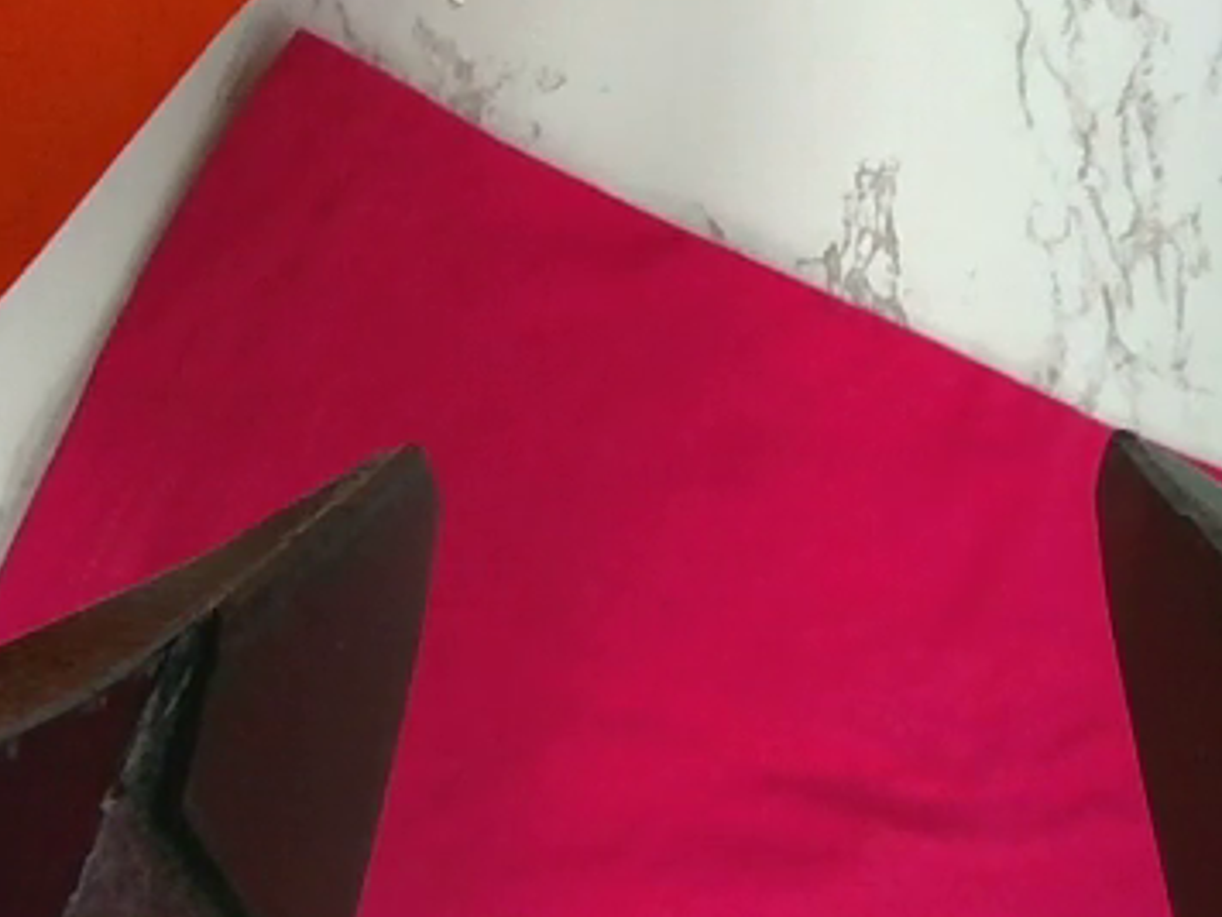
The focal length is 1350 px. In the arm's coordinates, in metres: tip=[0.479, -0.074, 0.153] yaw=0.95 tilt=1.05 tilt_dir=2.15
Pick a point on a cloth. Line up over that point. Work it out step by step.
Cloth: pixel (767, 832)
Going straight down, the gripper lands at: (404, 448)
Gap right in the picture ~ 0.085 m
Gap up in the picture ~ -0.090 m
Picture right, in the arm's axes = (cos(yaw), sin(yaw)) = (cos(0.95), sin(0.95)) = (0.582, 0.813)
Picture up, in the arm's axes = (-sin(yaw), cos(yaw)) = (-0.813, 0.582)
Move = gap right * picture right + gap up * picture up = 0.085 * (0.582, 0.813) + (-0.090) * (-0.813, 0.582) = (0.123, 0.017) m
Target = tip + move = (0.479, -0.074) + (0.123, 0.017) = (0.602, -0.057) m
Distance to move = sqrt(0.123**2 + 0.017**2) = 0.124 m
Lined up already (within 0.02 m)? 0.124 >= 0.02, so no
